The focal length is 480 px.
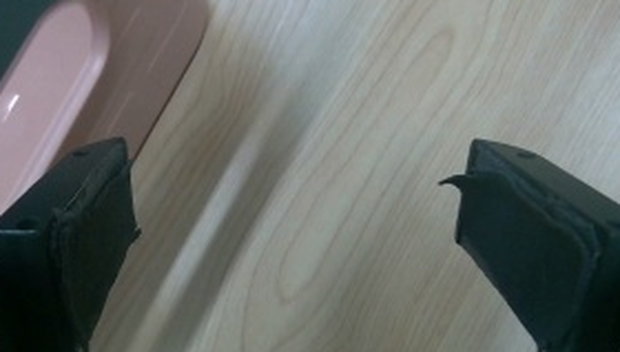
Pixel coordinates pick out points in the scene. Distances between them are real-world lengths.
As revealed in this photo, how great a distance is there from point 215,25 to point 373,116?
68mm

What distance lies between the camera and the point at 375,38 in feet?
0.55

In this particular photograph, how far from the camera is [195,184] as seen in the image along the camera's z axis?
167 mm

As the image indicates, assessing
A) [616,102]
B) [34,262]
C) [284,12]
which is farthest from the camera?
[284,12]

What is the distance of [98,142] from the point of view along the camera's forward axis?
97 mm

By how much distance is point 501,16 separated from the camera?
0.16m

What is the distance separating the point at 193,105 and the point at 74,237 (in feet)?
0.35

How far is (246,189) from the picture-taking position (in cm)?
16.4

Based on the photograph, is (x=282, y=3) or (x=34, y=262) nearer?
(x=34, y=262)

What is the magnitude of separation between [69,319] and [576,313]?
0.08m

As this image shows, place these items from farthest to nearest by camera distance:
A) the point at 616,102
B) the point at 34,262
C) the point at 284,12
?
the point at 284,12
the point at 616,102
the point at 34,262

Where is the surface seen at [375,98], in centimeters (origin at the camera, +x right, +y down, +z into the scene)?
(2.1, -2.6, 16.3)

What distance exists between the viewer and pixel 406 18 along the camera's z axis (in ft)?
0.55

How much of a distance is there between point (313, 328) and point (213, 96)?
0.286 feet

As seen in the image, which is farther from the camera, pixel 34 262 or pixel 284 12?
pixel 284 12

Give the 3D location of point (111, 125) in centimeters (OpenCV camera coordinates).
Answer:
(-6.2, -1.6, 14.5)

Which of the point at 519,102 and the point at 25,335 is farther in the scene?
the point at 519,102

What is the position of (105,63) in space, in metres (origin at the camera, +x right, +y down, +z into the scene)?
(-0.054, -0.030, 0.123)

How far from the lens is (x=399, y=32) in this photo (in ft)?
0.54

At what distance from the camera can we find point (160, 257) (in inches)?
6.44

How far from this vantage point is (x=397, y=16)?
0.17 meters

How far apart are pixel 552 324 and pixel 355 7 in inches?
4.88

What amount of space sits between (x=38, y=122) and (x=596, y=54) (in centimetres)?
19.5
